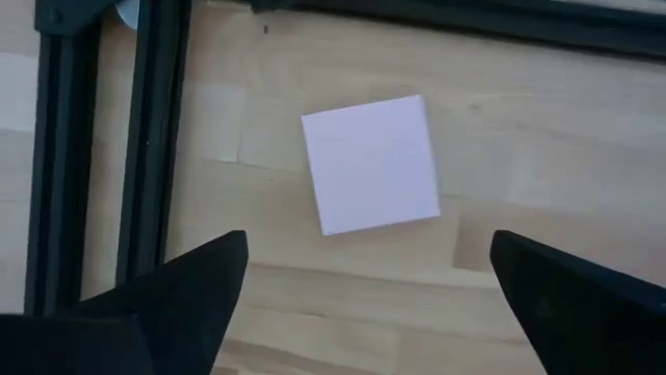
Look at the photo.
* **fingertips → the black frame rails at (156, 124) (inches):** 6
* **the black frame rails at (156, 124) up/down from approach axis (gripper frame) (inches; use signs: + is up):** 1
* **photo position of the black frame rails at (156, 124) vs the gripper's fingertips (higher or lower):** higher
